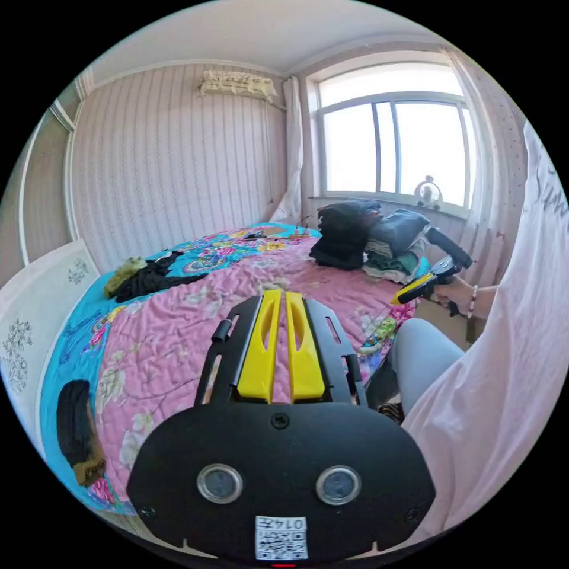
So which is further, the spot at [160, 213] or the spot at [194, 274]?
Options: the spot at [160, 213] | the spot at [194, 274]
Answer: the spot at [160, 213]
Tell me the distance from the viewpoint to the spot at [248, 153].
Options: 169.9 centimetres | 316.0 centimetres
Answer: 169.9 centimetres
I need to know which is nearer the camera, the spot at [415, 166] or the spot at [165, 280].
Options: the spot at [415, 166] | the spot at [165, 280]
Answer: the spot at [165, 280]
